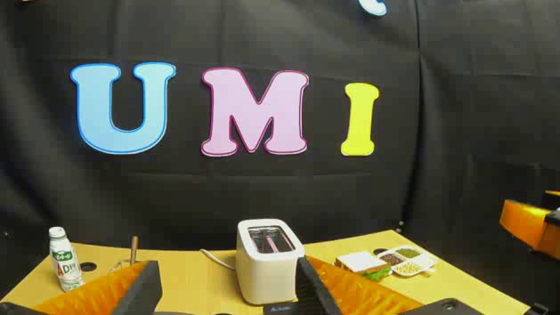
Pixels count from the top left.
How far off is the tabletop at (x=210, y=286) from whoever took this picture?
Answer:
64.0 cm
Length of the straight line joining the bottle at (x=64, y=258) and the surface at (x=215, y=238)?
Answer:
52.1 cm
I want to know how far the surface at (x=203, y=307) is from the tabletop at (x=210, y=286).
Answer:
9.1 cm
Quick check: how far is the white toaster at (x=267, y=260) from the surface at (x=364, y=141)?
Answer:
68.5 cm
Estimate, in the real 3D scene, the distance from the surface at (x=322, y=288) to the surface at (x=41, y=224).
Answer:
101.7 cm
